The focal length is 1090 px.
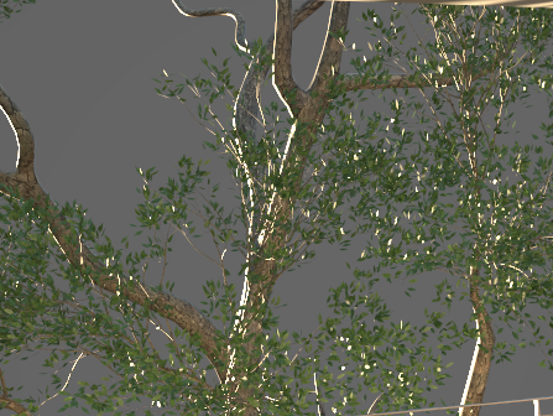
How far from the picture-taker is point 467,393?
10.4 m

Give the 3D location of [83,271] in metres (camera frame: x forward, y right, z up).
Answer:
(8.13, -1.35, -0.47)

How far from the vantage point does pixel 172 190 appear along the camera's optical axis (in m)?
8.82

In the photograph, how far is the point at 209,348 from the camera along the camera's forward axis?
13.1 metres

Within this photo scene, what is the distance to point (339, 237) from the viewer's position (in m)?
9.15

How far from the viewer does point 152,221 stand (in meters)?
8.35

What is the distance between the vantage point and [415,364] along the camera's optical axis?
8.29 m

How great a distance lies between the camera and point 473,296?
984 cm

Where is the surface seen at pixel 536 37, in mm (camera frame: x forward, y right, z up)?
(8697, 2079, 1372)

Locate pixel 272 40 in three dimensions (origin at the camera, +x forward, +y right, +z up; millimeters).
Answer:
(15666, -15, 2317)

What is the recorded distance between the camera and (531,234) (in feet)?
28.4

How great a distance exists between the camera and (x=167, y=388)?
23.1 feet
